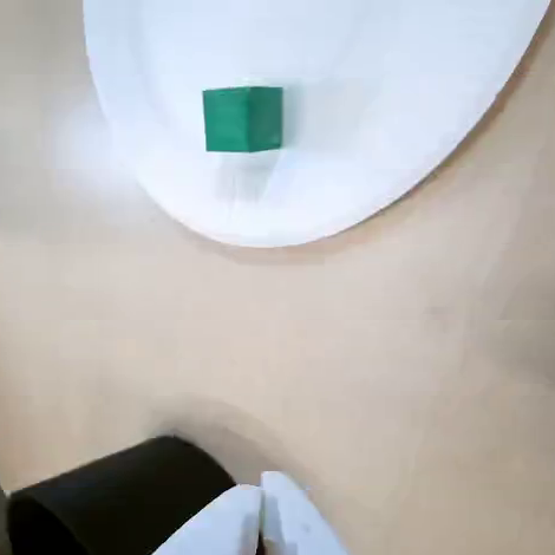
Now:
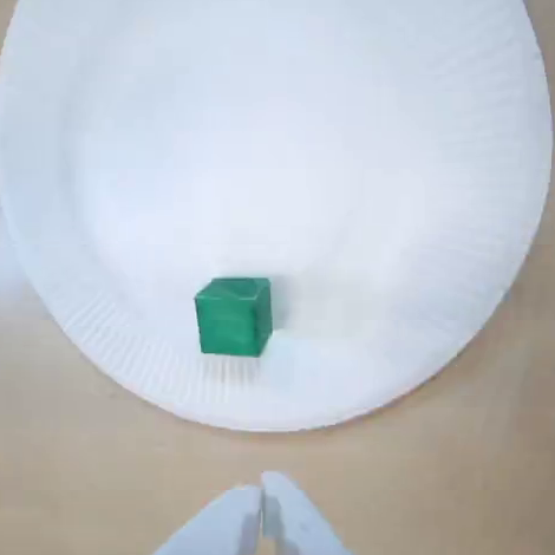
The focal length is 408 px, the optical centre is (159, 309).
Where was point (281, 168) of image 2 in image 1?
out of view
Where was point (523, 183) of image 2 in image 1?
out of view
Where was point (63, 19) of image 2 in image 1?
out of view
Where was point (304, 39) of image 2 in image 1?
out of view
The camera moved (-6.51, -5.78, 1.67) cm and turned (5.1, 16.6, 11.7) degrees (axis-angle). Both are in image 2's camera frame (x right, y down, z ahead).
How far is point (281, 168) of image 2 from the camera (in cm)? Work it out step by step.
Match in image 1: out of view, so can't triangulate
Depth by eye ≈ 14.3 cm
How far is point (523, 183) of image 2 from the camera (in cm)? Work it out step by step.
Match in image 1: out of view, so can't triangulate
Depth by eye ≈ 11.5 cm
